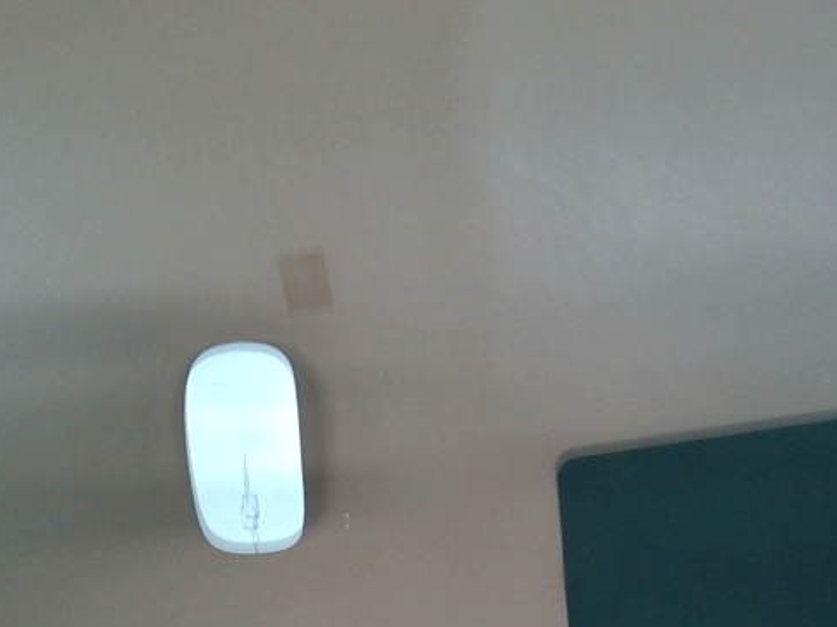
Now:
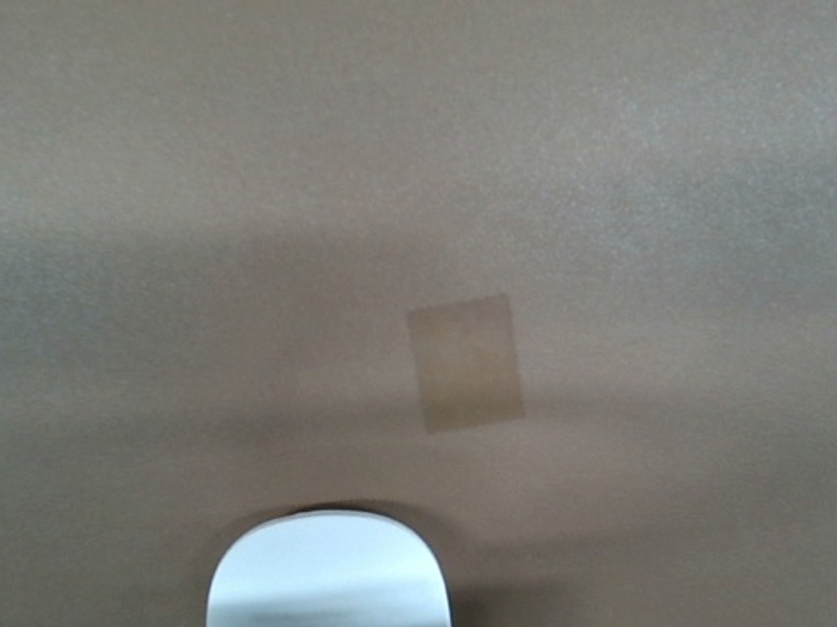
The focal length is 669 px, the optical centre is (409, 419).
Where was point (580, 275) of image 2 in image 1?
[355, 238]
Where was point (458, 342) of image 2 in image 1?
[301, 268]
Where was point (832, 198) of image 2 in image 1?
[467, 205]
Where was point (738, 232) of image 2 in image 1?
[425, 219]
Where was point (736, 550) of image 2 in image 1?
[442, 373]
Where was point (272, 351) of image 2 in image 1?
[217, 271]
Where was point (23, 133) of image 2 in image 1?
[110, 173]
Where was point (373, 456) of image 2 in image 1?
[264, 321]
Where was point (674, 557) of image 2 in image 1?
[412, 376]
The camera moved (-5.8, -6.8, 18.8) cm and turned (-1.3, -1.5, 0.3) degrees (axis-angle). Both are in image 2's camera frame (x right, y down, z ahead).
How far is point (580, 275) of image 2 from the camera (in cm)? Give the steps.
In image 1: (355, 238)
Lens distortion: small
Corrected for the turn = (355, 238) rotated by (1.3, 1.5, -0.3) degrees = (371, 222)
Shift in x = 371 - 580 = -209 px
Pixels from centre = 371 - 409 = -38 px
Depth = (focal length × move right - pixels from centre × move ahead) / shift = (669 × (-5.8) - (-38) × 18.8) / (-209) = (-3880.2 - (-714.4)) / (-209) = -3165.8 / (-209) = 15.1 cm
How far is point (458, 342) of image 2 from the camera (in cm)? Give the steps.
In image 1: (301, 268)
Lens distortion: small
Corrected for the turn = (301, 268) rotated by (1.3, 1.5, -0.3) degrees = (318, 253)
Shift in x = 318 - 458 = -140 px
Pixels from centre = 318 - 409 = -91 px
Depth = (focal length × move right - pixels from centre × move ahead) / shift = (669 × (-5.8) - (-91) × 18.8) / (-140) = (-3880.2 - (-1710.8)) / (-140) = -2169.4 / (-140) = 15.5 cm
